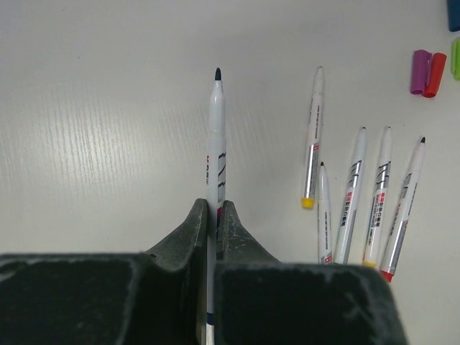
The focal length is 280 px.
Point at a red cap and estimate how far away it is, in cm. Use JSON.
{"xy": [435, 65], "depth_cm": 26.1}
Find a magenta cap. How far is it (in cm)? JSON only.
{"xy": [418, 70], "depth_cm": 26.0}
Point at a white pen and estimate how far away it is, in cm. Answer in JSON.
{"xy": [216, 137], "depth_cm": 14.0}
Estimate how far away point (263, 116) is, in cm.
24.8
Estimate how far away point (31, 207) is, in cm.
22.2
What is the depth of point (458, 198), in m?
0.253
